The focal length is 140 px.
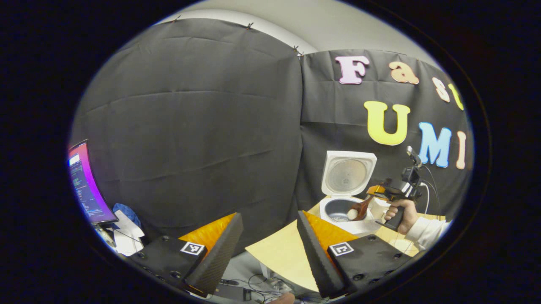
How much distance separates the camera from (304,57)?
1.012 meters

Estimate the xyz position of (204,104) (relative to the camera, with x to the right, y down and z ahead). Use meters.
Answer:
(-0.335, -0.281, 0.570)

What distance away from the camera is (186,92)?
1.610 ft

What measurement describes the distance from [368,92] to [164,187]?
57.06 inches

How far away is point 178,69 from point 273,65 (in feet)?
2.291

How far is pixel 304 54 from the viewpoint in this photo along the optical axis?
3.361 ft

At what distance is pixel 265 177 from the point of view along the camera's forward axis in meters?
0.917

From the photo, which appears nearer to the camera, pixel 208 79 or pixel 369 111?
pixel 208 79

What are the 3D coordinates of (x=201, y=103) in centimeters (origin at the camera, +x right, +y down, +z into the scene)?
(-34.6, -28.4, 55.8)

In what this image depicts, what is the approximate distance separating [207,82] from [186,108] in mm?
194

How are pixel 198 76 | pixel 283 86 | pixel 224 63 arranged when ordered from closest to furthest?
1. pixel 198 76
2. pixel 224 63
3. pixel 283 86

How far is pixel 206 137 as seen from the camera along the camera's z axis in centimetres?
60.8

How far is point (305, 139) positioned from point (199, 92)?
0.928 metres

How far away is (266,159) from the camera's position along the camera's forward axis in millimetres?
906

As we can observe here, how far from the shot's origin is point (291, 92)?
1.011 meters

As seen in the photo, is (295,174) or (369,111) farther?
(295,174)

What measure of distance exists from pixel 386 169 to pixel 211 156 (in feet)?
3.767

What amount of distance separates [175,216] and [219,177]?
372 mm

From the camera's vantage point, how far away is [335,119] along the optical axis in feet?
3.131

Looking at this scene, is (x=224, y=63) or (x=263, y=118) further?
(x=263, y=118)

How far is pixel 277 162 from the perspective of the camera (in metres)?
0.985

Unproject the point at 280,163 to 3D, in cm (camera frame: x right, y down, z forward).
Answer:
(7.0, 8.0, 100.7)

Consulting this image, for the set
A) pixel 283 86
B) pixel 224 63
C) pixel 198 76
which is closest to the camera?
pixel 198 76
